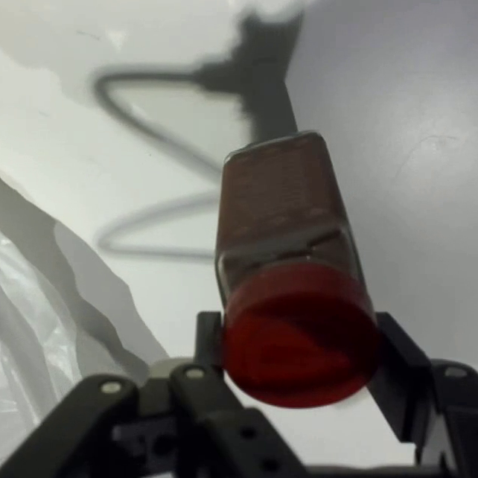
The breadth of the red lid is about 1.7 inches.
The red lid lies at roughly 6.0 inches from the camera.
